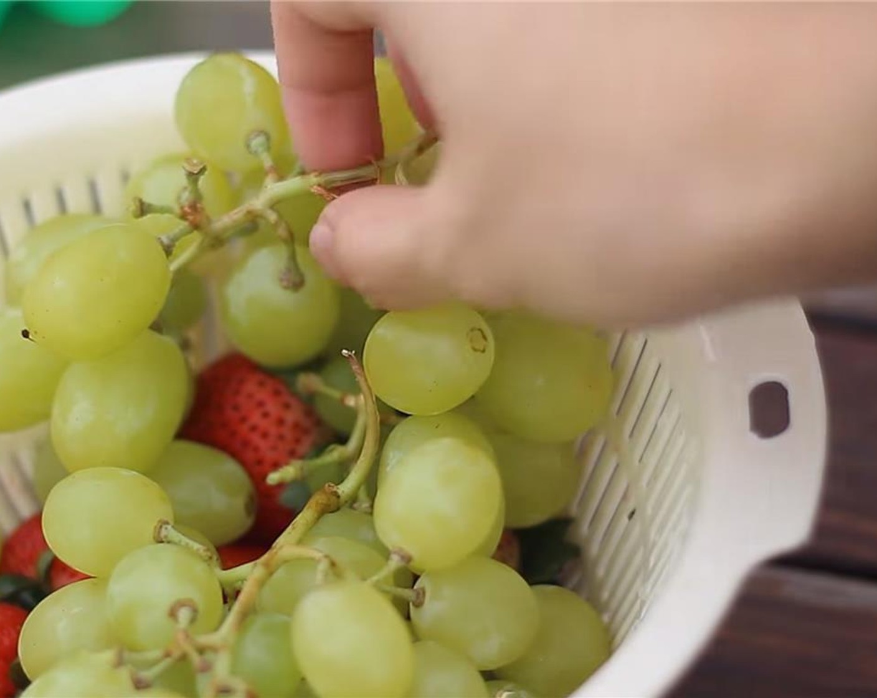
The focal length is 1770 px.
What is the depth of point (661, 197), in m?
0.223
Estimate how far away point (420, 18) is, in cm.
23.1
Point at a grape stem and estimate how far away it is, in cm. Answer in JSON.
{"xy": [294, 190], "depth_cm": 29.0}
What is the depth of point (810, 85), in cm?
22.0
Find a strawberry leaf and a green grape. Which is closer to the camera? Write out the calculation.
Strawberry leaf: pixel (545, 551), depth ≈ 34.6 cm
Green grape: pixel (97, 291), depth ≈ 28.6 cm
Compare the depths: 28.6 < 34.6
Closer to the camera: green grape
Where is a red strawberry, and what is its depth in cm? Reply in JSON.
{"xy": [255, 429], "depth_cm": 34.9}
